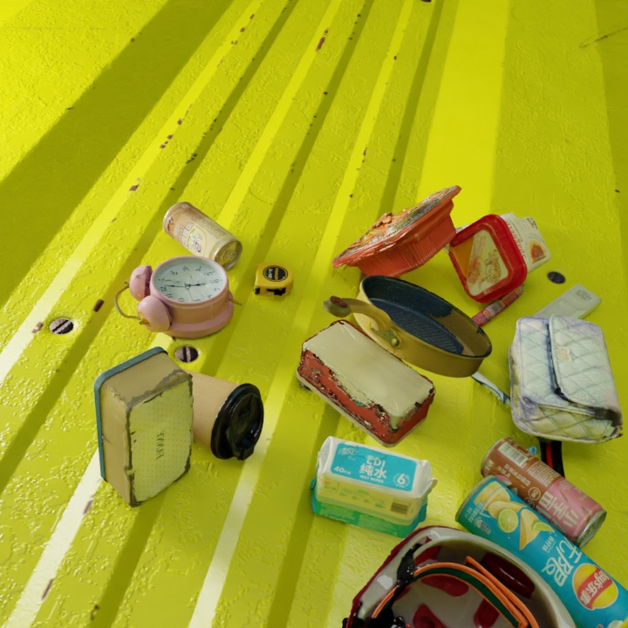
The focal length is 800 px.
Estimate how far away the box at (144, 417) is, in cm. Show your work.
Edges: (141, 353), (152, 498)
Physical span ~ 15.4 cm
Apparent span = sqrt((152 - 141)**2 + (498 - 353)**2) = 145 px
Distance from the camera = focal length * physical span / apparent span = 800 * 15.4 / 145 = 85.0 cm
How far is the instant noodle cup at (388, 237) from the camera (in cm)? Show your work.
Edges: (332, 262), (453, 208)
Physical span ~ 19.8 cm
Apparent span = sqrt((453 - 332)**2 + (262 - 208)**2) = 133 px
Distance from the camera = focal length * physical span / apparent span = 800 * 19.8 / 133 = 119.1 cm
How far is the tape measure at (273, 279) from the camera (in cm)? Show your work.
Edges: (254, 279), (293, 279)
Physical span ~ 5.5 cm
Apparent span = 293 - 254 = 39 px
Distance from the camera = focal length * physical span / apparent span = 800 * 5.5 / 39 = 112.8 cm
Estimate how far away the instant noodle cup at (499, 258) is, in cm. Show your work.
Edges: (457, 274), (540, 232)
Physical span ~ 14.3 cm
Apparent span = sqrt((540 - 457)**2 + (274 - 232)**2) = 93 px
Distance from the camera = focal length * physical span / apparent span = 800 * 14.3 / 93 = 123.0 cm
